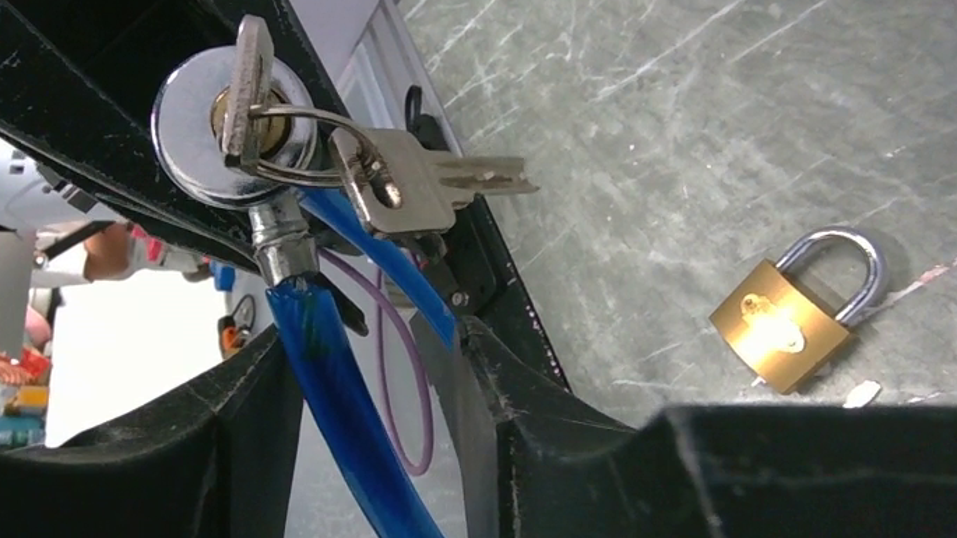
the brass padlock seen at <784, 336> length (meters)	0.072
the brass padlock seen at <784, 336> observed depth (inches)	10.4
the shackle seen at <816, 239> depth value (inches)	10.5
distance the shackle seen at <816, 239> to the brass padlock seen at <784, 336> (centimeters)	4.5
